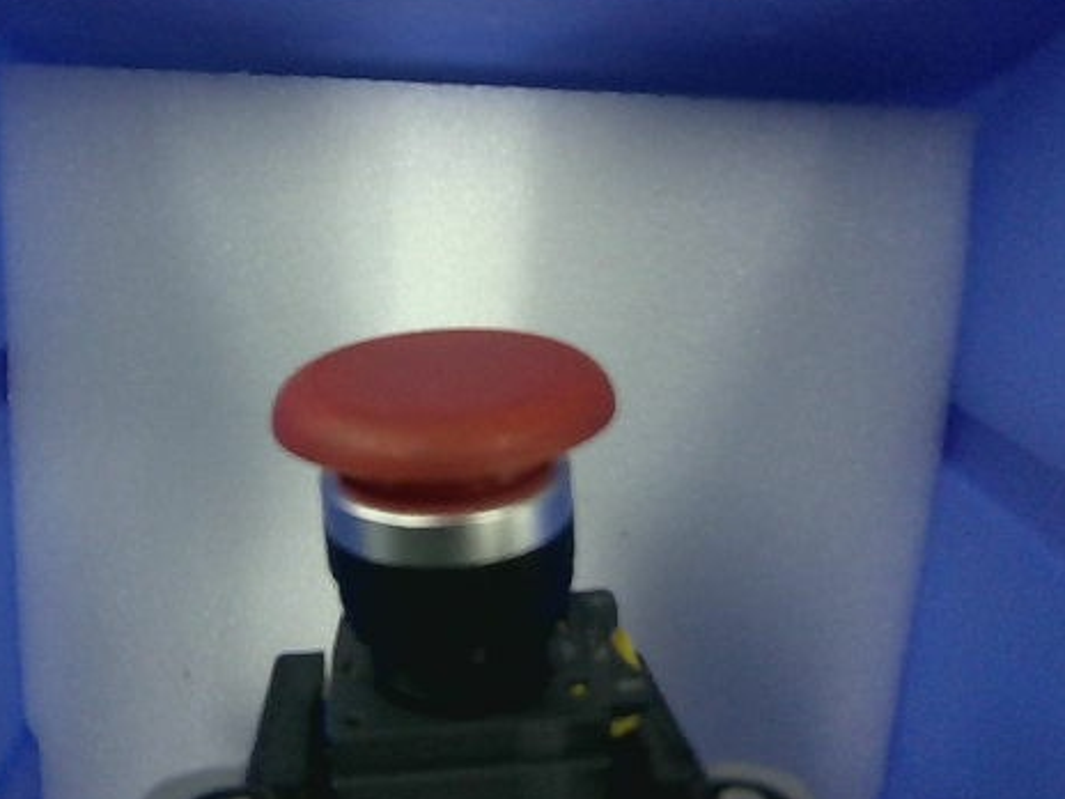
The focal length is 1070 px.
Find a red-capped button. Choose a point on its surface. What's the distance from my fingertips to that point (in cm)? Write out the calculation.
Where the fingertips would meet: at (457, 717), depth ≈ 16.0 cm
Red-capped button: at (448, 414), depth ≈ 13.6 cm
Forward = object depth - fingertip depth = 13.6 - 16.0 = -2.4 cm
Right of the fingertips ≈ -0.3 cm
Down from the fingertips ≈ -4.7 cm
Total distance = sqrt(forward^2 + right^2 + down^2) = sqrt((-2.4)^2 + (-0.3)^2 + (-4.7)^2) = 5.3 cm
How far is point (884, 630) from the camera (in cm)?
21.5
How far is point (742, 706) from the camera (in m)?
0.22
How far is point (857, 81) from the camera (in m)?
0.19
